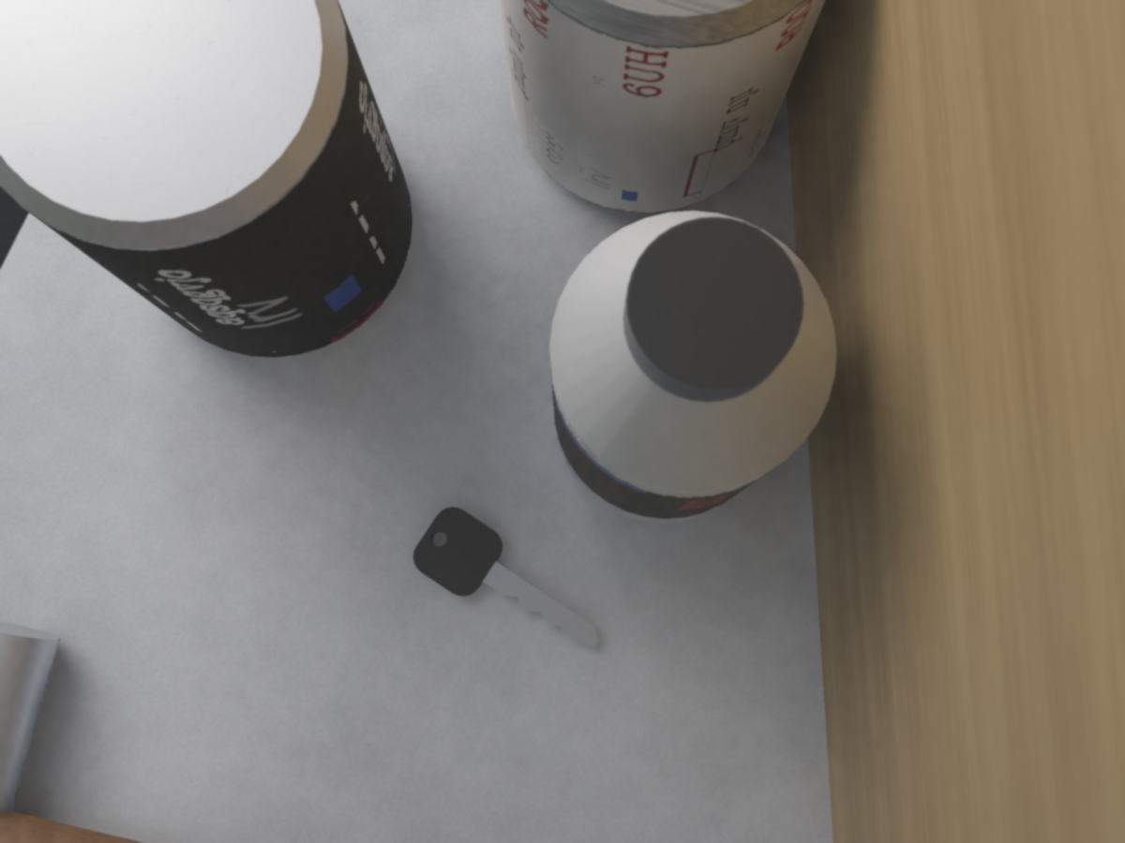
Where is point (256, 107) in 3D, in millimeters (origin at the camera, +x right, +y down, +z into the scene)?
(-57, -59, 234)

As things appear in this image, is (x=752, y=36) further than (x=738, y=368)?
Yes

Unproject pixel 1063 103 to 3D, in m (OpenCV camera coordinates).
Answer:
(0.064, -0.041, 0.161)

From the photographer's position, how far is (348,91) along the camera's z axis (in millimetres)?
242

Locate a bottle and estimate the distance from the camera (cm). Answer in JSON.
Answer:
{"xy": [686, 363], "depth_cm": 21.1}

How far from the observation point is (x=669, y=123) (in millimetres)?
278

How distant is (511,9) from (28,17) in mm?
96

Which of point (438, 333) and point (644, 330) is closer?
point (644, 330)

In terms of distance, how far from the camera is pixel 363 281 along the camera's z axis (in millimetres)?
310

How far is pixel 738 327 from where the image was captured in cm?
21.2

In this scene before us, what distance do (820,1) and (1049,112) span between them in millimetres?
102

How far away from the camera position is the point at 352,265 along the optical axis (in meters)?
0.295

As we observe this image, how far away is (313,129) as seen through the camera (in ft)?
0.773

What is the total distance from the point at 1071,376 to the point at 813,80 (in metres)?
0.172

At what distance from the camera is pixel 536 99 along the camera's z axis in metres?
0.298

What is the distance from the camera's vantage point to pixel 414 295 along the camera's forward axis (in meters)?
0.342

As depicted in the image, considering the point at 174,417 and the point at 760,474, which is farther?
the point at 174,417

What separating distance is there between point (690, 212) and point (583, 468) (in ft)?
0.224
